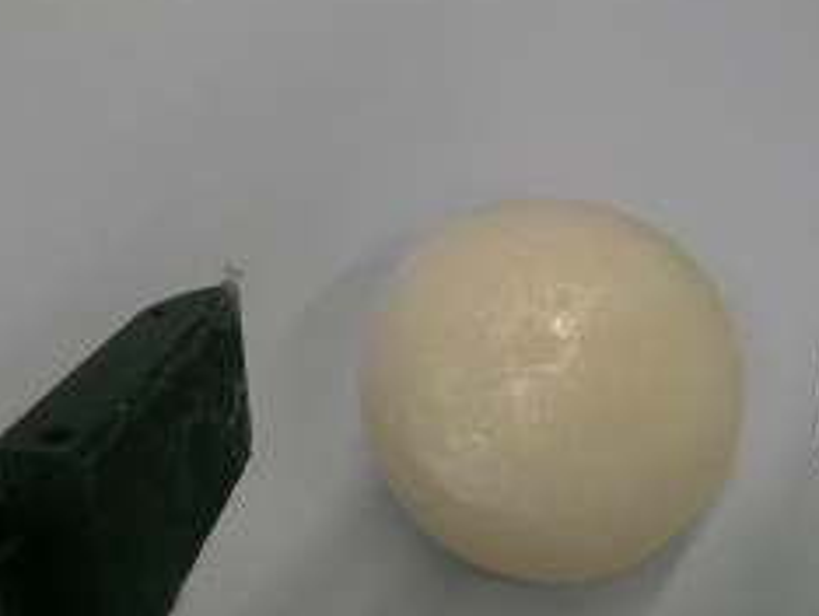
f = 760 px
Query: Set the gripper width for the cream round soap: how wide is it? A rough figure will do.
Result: About 62 mm.
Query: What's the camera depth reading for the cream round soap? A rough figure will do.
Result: About 122 mm.
